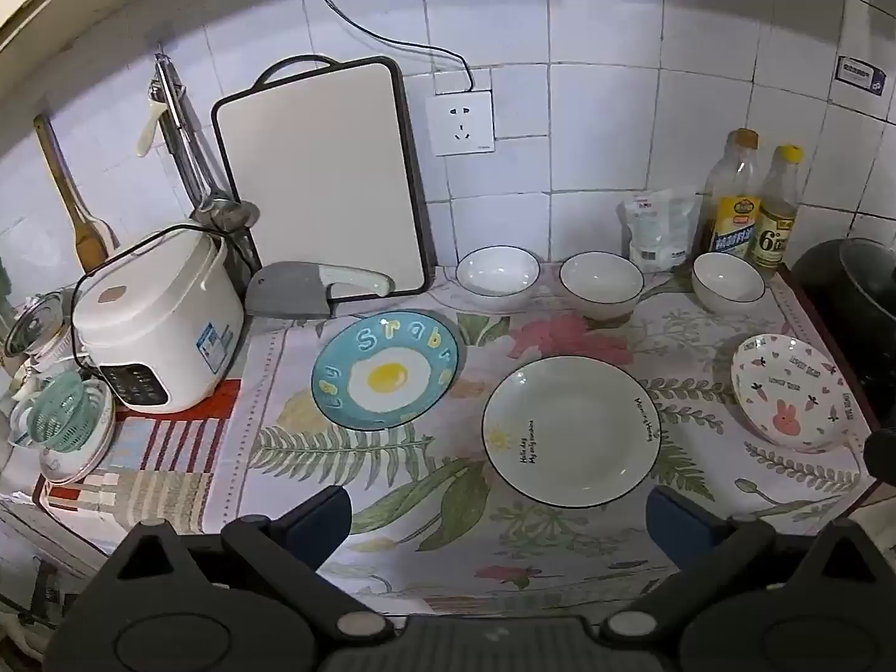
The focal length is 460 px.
- Could the gripper sweep through the whole right half of the photo and hit the small white bowl near (727, 283)? Answer in JSON.
- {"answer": "yes"}
- To centre the small white bowl near (727, 283), which direction would be productive to pan, left or right? Answer in JSON.
- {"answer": "right"}
